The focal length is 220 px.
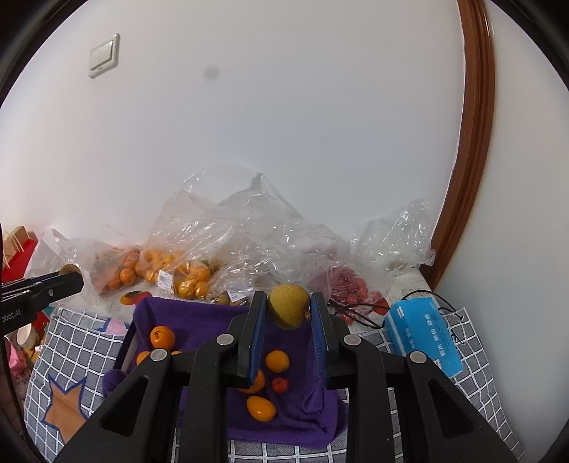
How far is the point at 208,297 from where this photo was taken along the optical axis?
373 millimetres

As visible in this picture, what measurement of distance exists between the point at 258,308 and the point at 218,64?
1.264ft

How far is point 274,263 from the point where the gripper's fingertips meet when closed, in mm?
204

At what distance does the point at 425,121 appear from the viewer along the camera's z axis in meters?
0.331

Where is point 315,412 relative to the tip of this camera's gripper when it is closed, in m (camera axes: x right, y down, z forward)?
(0.034, 0.183, 0.091)

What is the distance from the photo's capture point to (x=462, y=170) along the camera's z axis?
358 mm

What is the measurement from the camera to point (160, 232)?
0.361m

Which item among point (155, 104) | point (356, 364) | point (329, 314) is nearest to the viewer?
point (356, 364)

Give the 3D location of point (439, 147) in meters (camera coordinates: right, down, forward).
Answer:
(0.326, -0.206, 0.362)

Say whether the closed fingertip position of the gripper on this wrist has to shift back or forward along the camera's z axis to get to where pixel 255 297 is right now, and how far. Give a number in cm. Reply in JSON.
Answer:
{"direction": "back", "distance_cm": 1.8}

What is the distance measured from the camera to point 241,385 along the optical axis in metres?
0.066

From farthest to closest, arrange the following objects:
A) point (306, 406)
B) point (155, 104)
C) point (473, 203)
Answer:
point (473, 203), point (155, 104), point (306, 406)

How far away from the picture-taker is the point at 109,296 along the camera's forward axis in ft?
1.183

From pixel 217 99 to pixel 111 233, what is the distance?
1.415 ft

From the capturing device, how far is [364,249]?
1.389ft

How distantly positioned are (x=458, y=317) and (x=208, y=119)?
2.091 ft

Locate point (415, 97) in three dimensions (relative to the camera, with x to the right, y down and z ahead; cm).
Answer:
(24.5, -28.2, 30.4)

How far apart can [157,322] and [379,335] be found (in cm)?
39.1

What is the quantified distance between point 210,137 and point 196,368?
38.2 cm

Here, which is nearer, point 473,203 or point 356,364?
point 356,364

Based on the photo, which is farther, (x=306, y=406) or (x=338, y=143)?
(x=338, y=143)

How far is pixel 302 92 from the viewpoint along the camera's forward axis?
30.9 centimetres

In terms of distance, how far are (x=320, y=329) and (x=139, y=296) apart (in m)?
0.448

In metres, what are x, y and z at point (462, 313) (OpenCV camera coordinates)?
(0.386, 0.158, 0.357)

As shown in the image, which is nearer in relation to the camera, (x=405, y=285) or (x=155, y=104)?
(x=155, y=104)

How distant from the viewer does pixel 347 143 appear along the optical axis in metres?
0.364

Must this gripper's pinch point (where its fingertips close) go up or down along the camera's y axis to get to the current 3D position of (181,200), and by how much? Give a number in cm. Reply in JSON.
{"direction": "up", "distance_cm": 10.3}
